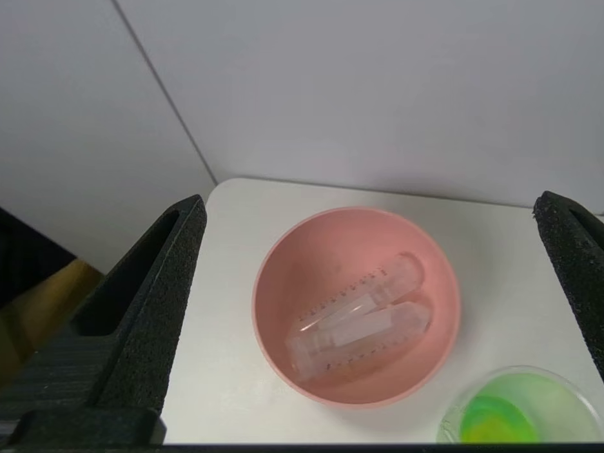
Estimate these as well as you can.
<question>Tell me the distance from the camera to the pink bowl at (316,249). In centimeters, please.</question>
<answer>approximately 35.5 cm</answer>
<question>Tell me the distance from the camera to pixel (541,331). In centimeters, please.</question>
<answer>approximately 33.8 cm</answer>
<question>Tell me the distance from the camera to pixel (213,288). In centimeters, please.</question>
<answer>approximately 40.3 cm</answer>
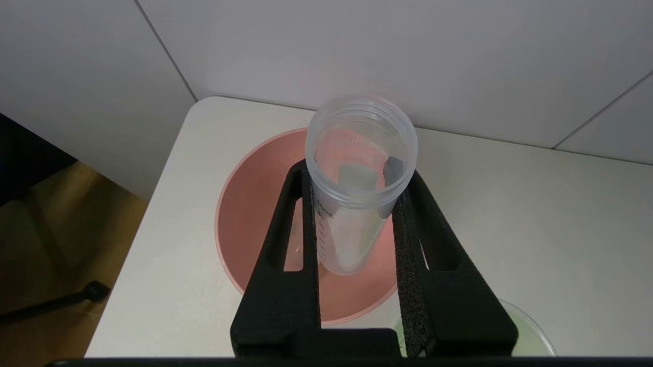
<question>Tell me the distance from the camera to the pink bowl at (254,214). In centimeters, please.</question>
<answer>approximately 28.5 cm</answer>
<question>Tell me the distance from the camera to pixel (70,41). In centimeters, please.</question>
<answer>approximately 33.1 cm</answer>
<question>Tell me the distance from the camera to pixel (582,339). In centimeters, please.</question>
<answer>approximately 27.7 cm</answer>
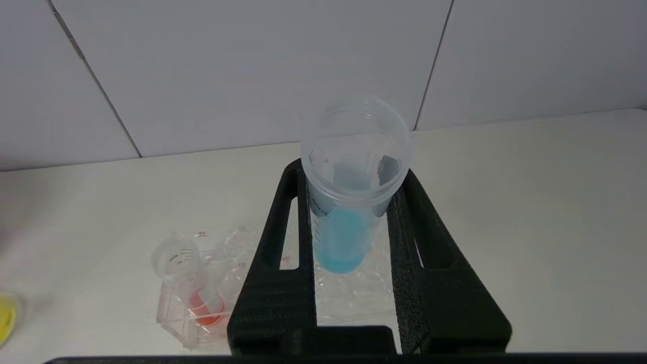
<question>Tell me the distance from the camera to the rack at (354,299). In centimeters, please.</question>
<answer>approximately 33.6 cm</answer>
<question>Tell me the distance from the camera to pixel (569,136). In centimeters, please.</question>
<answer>approximately 50.4 cm</answer>
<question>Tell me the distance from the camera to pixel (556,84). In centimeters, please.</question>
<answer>approximately 48.4 cm</answer>
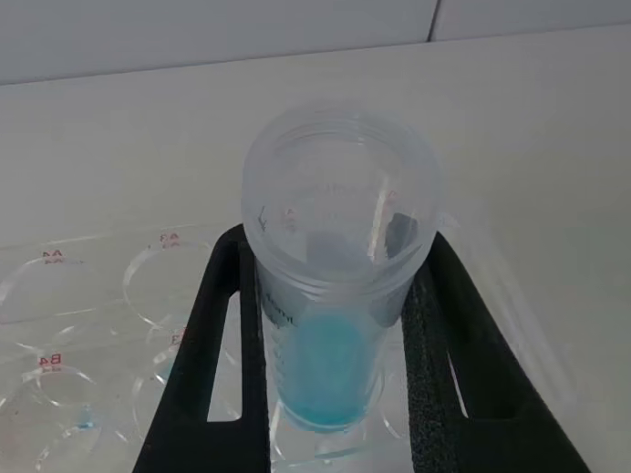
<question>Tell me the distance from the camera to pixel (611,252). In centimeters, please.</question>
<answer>approximately 29.4 cm</answer>
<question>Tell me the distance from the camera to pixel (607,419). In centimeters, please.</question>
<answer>approximately 24.2 cm</answer>
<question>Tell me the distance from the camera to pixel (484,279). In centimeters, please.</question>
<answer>approximately 27.8 cm</answer>
